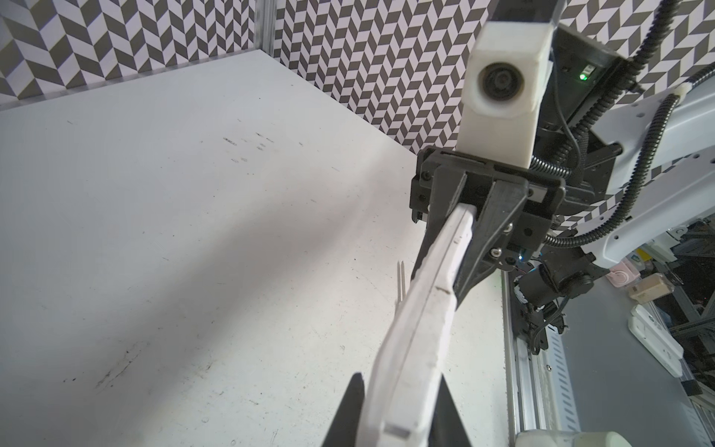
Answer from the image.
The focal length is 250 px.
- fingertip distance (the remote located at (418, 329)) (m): 0.038
